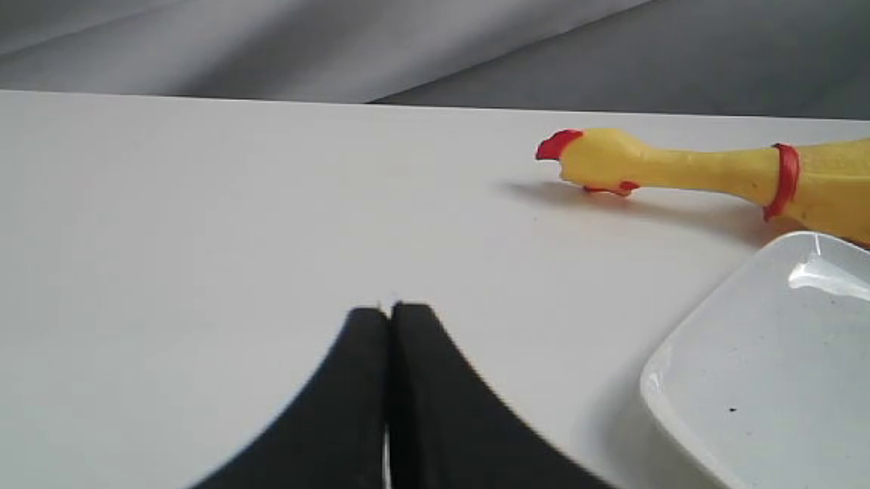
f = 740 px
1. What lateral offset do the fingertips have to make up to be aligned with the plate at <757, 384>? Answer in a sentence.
With respect to the gripper tips, the lateral displacement of the plate at <757, 384> is 7 in right.
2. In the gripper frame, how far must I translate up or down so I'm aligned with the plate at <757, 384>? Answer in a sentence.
In the end effector's frame, the vertical correction needed to align with the plate at <757, 384> is 6 in down.
